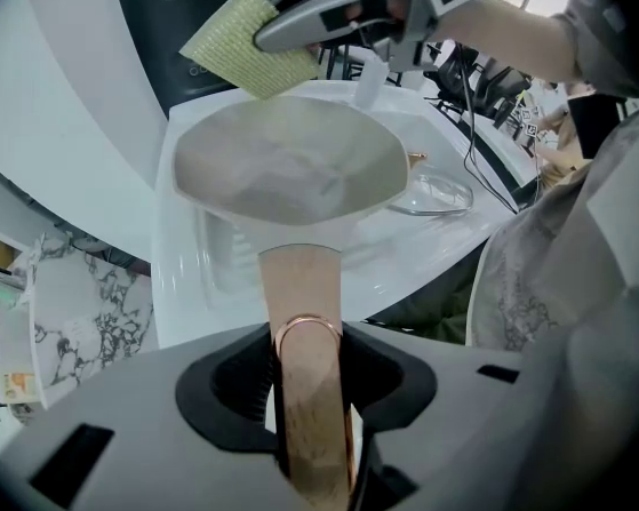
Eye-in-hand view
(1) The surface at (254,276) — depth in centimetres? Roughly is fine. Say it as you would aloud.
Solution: nineteen centimetres
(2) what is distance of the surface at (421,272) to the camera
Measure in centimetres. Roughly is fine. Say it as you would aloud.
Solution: twenty-one centimetres
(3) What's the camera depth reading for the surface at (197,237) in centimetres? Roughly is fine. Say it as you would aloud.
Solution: eighteen centimetres
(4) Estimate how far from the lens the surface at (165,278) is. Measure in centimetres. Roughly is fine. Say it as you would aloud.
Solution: fifteen centimetres
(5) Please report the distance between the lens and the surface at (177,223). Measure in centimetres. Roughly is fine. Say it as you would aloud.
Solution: seventeen centimetres
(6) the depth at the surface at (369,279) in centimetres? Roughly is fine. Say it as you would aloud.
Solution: twenty-one centimetres
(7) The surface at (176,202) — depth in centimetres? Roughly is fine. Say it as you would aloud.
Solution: seventeen centimetres
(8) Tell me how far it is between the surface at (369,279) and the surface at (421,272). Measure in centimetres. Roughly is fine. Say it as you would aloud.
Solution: seven centimetres
